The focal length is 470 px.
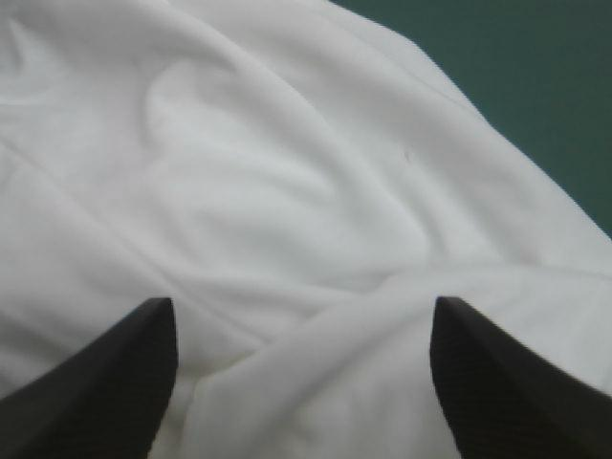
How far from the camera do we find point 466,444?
0.100 meters

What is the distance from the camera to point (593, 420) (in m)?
0.068

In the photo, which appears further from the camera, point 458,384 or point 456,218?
point 456,218

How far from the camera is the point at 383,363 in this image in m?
0.178

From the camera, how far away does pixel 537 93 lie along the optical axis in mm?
211

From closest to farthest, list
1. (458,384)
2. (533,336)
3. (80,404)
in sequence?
(80,404) → (458,384) → (533,336)

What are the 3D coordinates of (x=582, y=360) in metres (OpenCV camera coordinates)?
(0.115, 0.063, 0.195)

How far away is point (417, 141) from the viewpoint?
0.666 ft

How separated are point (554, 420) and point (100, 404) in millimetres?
70

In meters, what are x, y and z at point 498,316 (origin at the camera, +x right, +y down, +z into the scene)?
(0.079, 0.045, 0.191)

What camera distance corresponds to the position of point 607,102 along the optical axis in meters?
0.209

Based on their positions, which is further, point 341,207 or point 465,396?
point 341,207

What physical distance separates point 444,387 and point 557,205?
0.123 metres

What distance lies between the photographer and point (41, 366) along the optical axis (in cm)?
18.4

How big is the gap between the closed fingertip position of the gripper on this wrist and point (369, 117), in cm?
11.3

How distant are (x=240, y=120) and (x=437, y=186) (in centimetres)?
8.9

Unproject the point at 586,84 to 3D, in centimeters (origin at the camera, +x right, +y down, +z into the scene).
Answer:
(12.5, -5.3, 21.0)

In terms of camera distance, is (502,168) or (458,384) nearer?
(458,384)

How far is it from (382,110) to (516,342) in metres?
0.132

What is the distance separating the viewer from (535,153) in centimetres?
20.9

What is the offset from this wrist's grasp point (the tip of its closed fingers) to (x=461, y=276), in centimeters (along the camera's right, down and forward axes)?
(6.3, -0.3, 7.2)

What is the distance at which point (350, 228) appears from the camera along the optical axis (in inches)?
7.70

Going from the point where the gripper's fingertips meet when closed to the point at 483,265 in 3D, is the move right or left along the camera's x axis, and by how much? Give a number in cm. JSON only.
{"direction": "right", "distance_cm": 7.2}

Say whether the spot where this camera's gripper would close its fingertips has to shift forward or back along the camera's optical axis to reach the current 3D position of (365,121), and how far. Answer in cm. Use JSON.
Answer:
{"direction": "forward", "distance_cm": 8.5}

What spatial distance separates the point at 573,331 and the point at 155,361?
6.74 inches

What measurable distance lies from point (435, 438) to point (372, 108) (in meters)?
0.132

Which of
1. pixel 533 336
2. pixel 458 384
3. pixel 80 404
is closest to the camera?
pixel 80 404
